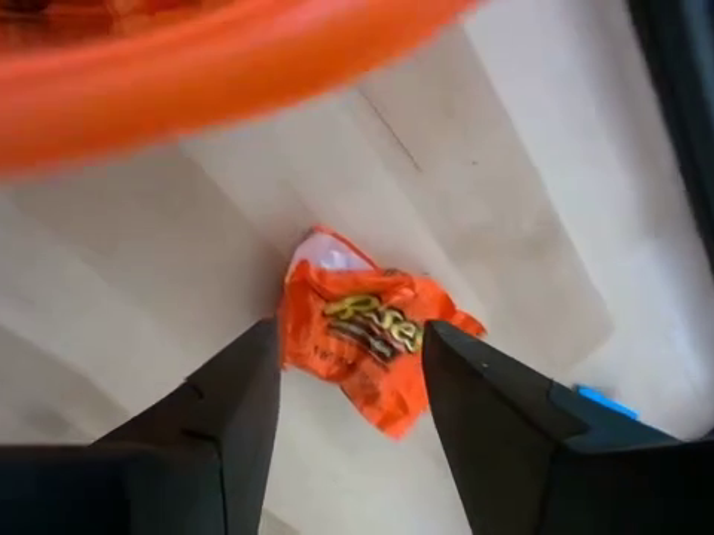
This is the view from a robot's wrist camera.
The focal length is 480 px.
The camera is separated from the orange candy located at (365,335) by 160 millimetres.
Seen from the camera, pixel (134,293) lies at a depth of 144 millimetres.
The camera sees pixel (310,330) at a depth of 152 millimetres.
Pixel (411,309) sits 165 millimetres from the camera.
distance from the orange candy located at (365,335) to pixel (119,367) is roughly 81 millimetres
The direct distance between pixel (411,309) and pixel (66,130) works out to 116 millimetres.
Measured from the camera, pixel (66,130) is 120 millimetres away.
